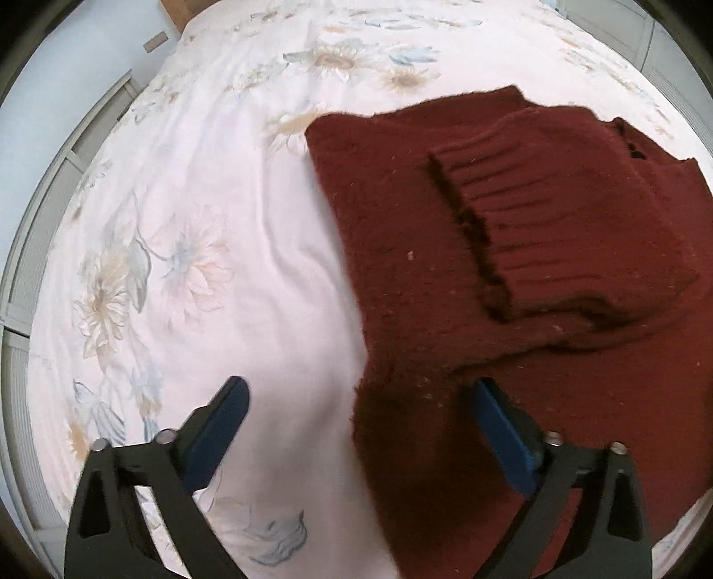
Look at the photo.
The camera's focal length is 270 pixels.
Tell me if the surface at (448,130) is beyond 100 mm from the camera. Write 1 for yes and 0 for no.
1
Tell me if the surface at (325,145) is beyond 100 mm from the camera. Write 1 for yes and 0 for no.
1
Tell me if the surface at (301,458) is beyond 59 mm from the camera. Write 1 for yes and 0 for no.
1
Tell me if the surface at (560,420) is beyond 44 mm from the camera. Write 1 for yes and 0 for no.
1
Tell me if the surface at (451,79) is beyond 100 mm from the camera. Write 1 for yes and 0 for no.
1
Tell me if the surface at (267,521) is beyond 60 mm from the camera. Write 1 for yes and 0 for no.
1
